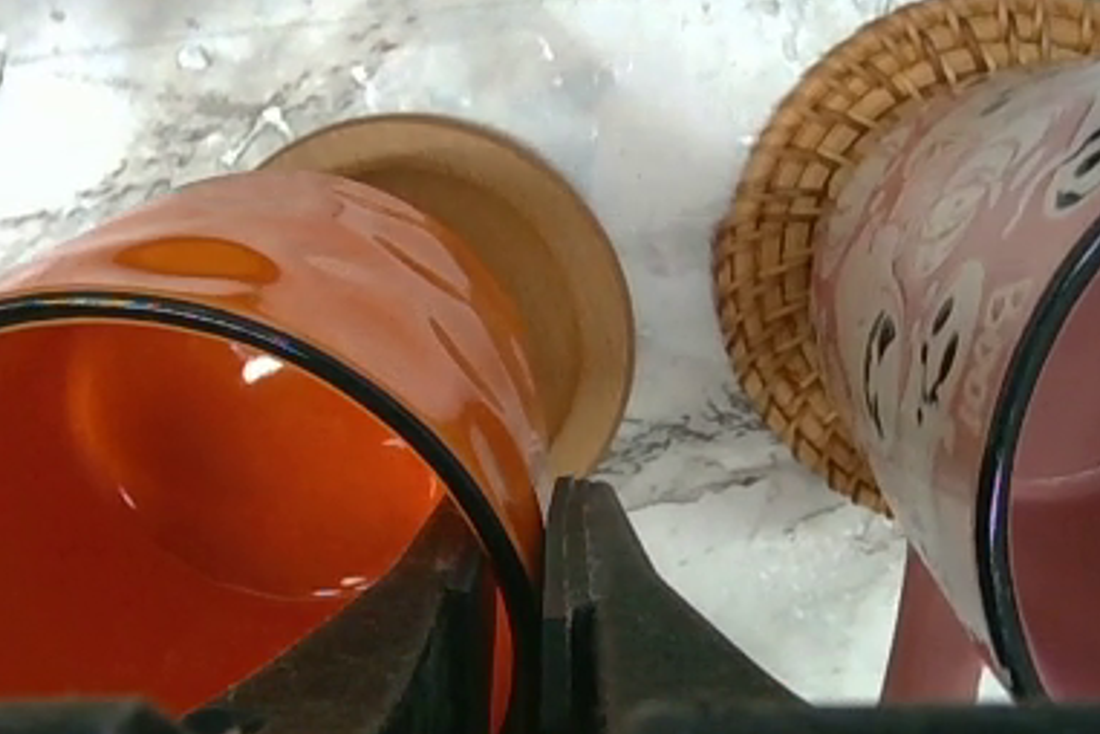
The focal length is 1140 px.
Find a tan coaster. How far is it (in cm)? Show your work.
Location: (474, 180)
Edges: (363, 119), (625, 395)
Span in the image = sqrt((625 - 363)**2 + (395 - 119)**2) = 381 px
Real span ~ 7.4 cm
Distance = focal length * real span / span in the image = 1140 * 7.4 / 381 = 22.1 cm
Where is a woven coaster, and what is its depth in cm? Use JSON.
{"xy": [951, 39], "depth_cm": 21.0}
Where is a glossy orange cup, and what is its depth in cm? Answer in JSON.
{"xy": [122, 472], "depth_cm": 18.4}
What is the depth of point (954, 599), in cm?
12.6
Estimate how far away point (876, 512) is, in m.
0.237
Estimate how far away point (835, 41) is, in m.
0.217
